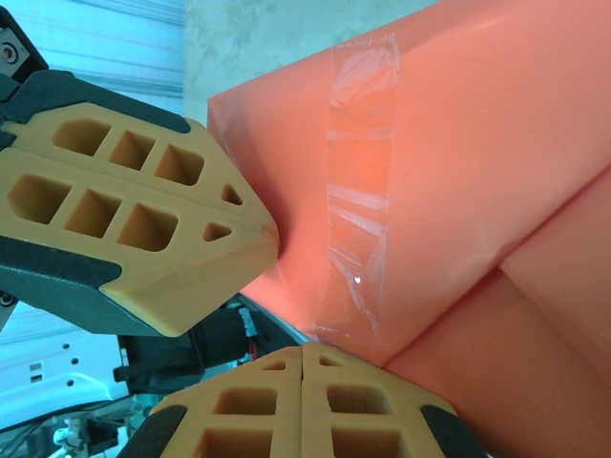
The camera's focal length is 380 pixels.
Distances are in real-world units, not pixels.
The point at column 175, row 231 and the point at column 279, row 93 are 1.7 inches apart.
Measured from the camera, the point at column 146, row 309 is 3.2 inches away.
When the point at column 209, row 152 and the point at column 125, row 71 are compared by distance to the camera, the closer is the point at column 209, row 152.
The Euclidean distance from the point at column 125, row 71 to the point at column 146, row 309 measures 24.9 inches.
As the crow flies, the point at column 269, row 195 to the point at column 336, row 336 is 1.6 inches.
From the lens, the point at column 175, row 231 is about 3.3 inches away.
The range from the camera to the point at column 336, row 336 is 3.3 inches.
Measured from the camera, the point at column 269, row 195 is 4.0 inches away.
